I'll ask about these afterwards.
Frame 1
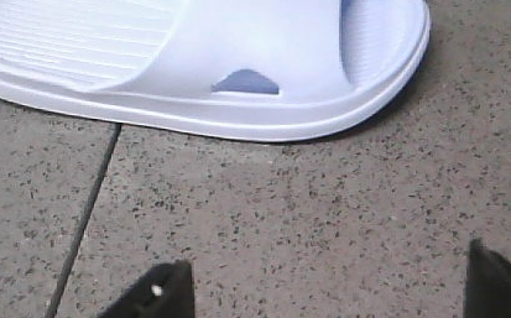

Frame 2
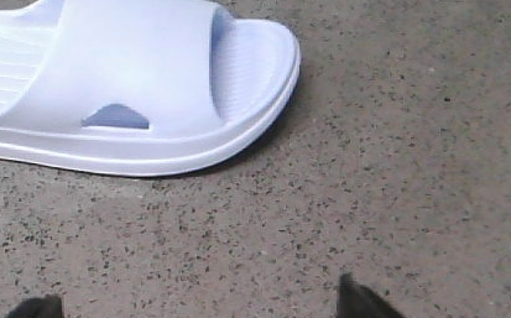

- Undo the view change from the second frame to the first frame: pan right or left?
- right
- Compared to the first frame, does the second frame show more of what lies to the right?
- yes
